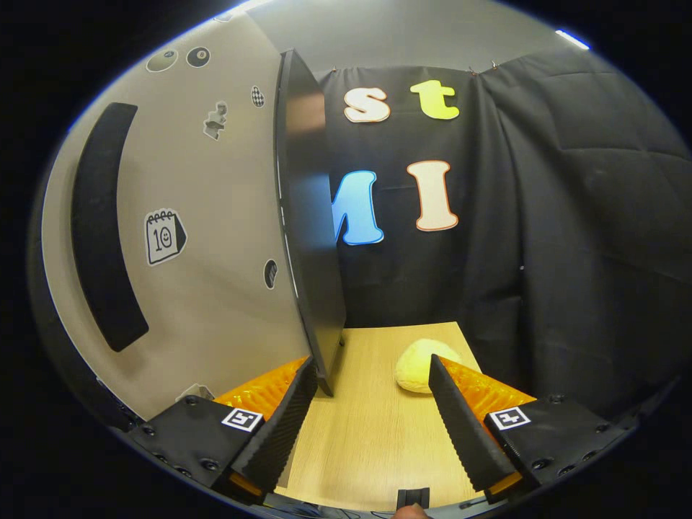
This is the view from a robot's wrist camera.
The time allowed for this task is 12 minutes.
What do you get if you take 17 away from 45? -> 28.
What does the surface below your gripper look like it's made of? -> It looks like wood or a wood-effect board.
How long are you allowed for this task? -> 12 minutes.
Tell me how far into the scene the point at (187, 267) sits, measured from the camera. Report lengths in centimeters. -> about 17.4 cm
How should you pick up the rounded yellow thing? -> I should close my jaws gently around its sides, since it looks soft and could be squashed.
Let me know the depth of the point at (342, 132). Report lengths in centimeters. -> about 80.7 cm
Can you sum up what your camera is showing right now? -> My gripper is over a wooden tabletop with a soft yellow object on it, beside a large beige panel with stickers and a dark handle, in front of a black curtain with colourful letters.
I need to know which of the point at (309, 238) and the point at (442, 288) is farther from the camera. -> the point at (442, 288)
